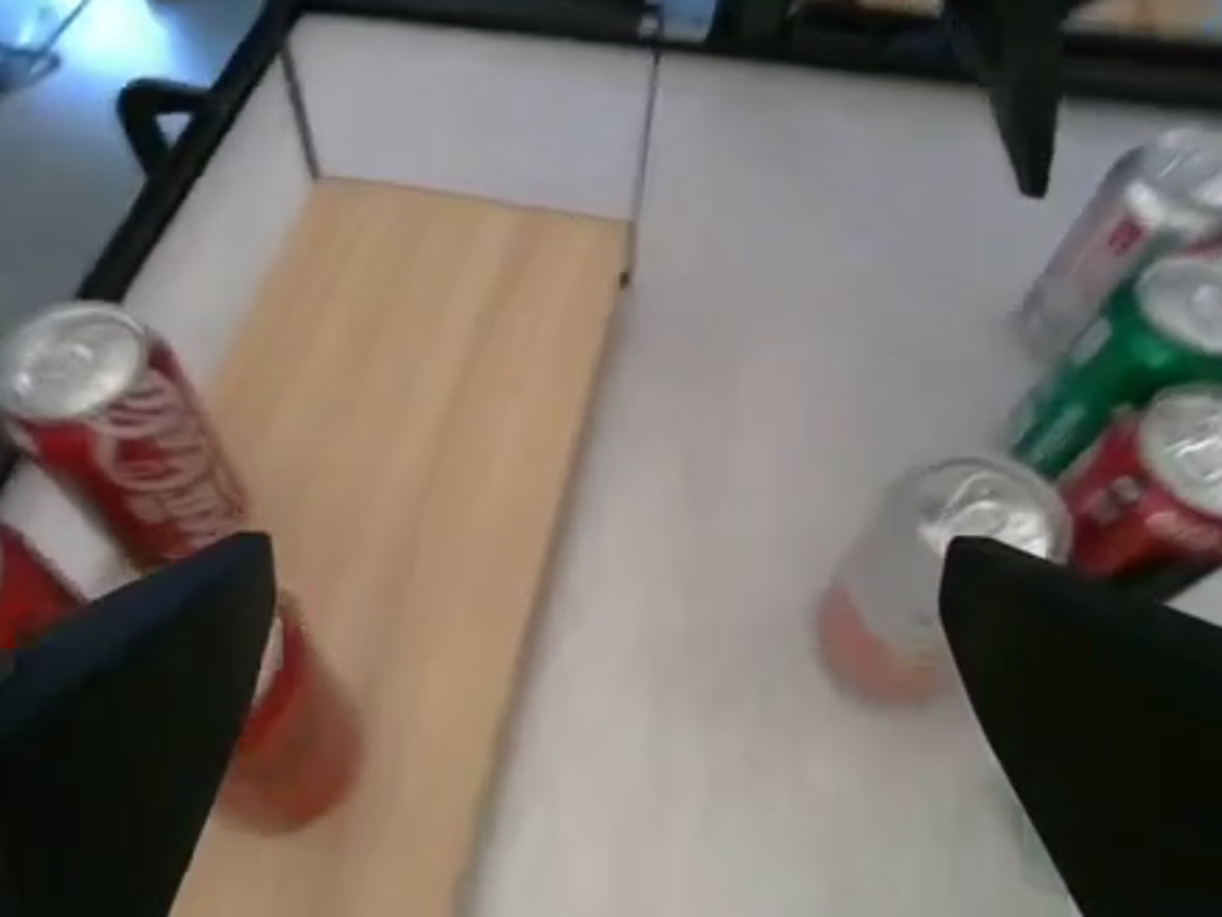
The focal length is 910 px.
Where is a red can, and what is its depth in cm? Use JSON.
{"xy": [1172, 492], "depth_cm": 33.3}
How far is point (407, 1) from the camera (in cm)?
73.4
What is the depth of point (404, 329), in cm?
49.0
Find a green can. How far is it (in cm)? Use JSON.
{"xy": [1186, 329], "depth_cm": 37.3}
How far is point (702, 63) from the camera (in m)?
0.69
